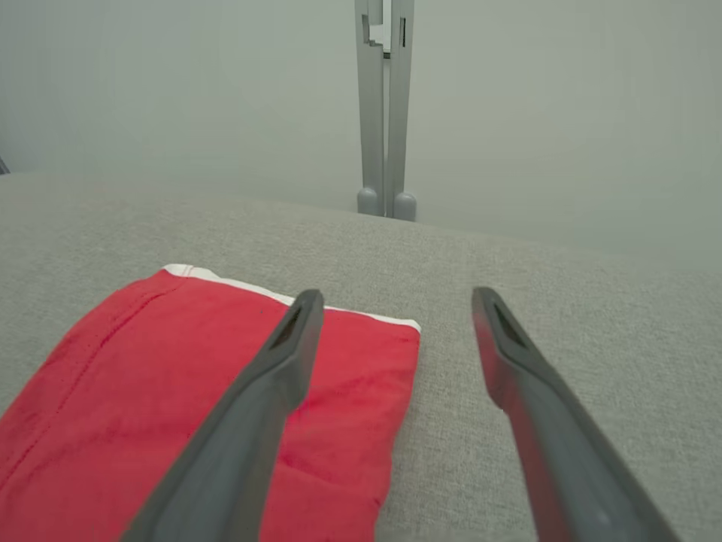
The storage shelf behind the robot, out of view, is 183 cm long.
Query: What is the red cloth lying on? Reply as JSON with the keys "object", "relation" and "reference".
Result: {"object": "red cloth", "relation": "on", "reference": "grey surface"}
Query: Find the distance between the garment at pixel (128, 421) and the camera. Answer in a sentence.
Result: Measured from the camera, the garment at pixel (128, 421) is 16.4cm away.
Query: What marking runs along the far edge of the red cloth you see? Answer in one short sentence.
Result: A thin white band runs along its far edge.
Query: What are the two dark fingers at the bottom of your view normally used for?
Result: They are normally used for gripping and picking up objects.
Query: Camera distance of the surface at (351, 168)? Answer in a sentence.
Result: The surface at (351, 168) has a depth from the camera of 66.6cm.
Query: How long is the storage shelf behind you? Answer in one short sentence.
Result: The storage shelf is 183 cm long.
